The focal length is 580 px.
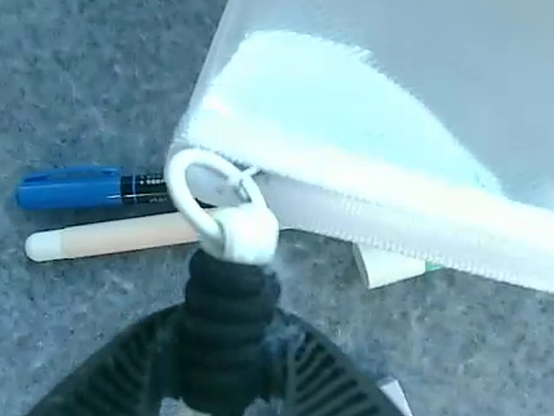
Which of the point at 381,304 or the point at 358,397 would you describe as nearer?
the point at 358,397

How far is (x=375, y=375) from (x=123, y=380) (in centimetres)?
14.5

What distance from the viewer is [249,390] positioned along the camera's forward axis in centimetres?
11.4

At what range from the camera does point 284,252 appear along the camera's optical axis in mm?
228

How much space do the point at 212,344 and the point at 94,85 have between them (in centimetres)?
15.3

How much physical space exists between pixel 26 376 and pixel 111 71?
0.123 m

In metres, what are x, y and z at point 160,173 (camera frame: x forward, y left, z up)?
(0.226, 0.045, 0.013)

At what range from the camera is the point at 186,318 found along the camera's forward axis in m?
0.115

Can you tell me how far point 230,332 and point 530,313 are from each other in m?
0.161

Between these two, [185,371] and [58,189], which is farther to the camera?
[58,189]

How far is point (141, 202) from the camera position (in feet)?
0.723

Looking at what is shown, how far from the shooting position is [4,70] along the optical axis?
22.9cm

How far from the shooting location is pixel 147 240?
0.218m

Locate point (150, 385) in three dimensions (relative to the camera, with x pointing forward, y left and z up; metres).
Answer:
(0.102, 0.022, -0.031)

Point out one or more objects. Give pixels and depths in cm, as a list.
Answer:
- marker (84, 186): 21.6 cm

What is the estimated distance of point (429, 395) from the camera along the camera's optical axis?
0.226 meters

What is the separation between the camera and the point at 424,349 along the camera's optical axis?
0.228 meters
